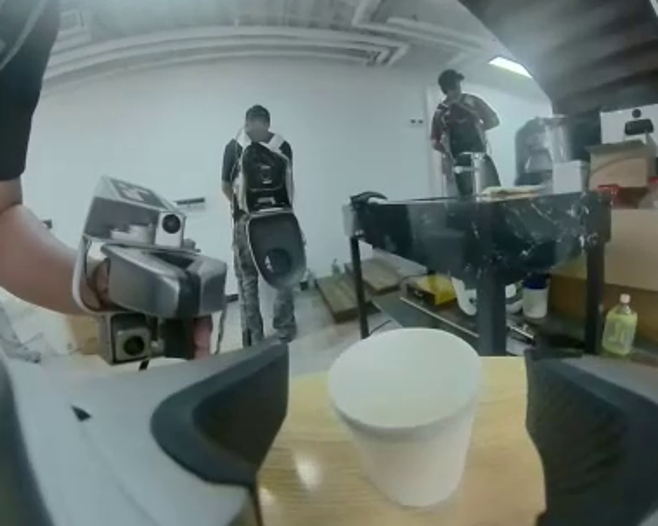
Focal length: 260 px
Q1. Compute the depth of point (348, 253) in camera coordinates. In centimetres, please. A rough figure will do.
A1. 294cm

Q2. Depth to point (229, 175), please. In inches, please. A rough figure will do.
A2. 66in

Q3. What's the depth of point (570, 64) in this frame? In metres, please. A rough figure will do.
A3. 1.21m

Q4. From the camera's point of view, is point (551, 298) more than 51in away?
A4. nope

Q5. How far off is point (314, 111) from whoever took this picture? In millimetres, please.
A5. 2576mm

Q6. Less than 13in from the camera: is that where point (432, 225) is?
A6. nope

